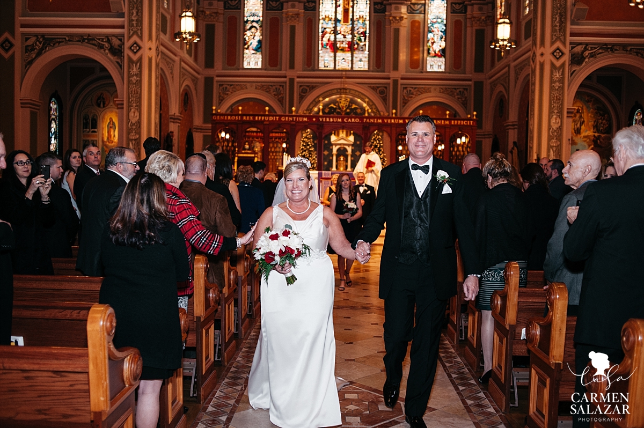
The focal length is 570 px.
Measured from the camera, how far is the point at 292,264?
3947 mm

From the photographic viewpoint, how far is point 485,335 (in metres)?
5.22

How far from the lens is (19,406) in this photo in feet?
8.34

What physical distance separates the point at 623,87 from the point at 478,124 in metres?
5.10

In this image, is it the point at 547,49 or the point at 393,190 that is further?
the point at 547,49

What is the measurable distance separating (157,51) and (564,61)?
10177 millimetres

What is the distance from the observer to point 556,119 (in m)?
13.7

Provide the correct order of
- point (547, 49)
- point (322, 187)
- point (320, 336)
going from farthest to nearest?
1. point (322, 187)
2. point (547, 49)
3. point (320, 336)

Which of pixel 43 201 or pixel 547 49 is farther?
pixel 547 49

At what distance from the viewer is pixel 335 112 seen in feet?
71.8

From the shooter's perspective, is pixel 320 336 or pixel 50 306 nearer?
pixel 50 306

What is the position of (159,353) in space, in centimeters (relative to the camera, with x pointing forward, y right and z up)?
(320, -91, -78)

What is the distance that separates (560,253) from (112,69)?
43.9 ft

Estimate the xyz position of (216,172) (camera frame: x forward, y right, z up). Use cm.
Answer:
(700, -131, 51)

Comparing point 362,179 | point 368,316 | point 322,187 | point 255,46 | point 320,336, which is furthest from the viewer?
point 255,46

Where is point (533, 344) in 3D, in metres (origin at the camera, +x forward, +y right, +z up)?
(4.09, 1.52, -0.94)

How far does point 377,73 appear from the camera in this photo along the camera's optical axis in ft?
71.6

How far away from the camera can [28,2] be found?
47.9 ft

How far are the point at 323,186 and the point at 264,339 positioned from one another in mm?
12239

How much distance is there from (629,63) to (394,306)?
42.6ft

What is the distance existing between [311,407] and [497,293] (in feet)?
6.06

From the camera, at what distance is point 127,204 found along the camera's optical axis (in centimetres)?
309

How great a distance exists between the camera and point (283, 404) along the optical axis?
13.3ft
